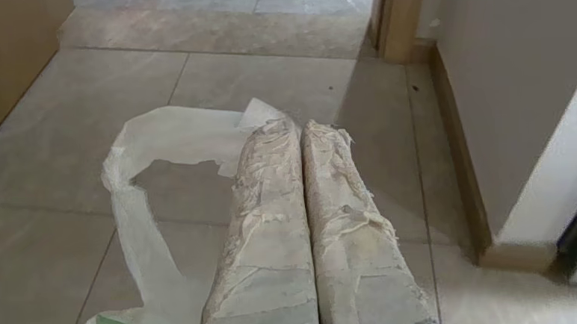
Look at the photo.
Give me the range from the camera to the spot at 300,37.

The spot at 300,37 lies at roughly 146 centimetres from the camera.

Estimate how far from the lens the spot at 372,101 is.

The spot at 372,101 is at a depth of 124 centimetres.

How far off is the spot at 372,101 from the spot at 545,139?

Going straight from the spot at 545,139 to the spot at 372,101 covers 56 centimetres.

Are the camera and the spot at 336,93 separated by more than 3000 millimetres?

No.

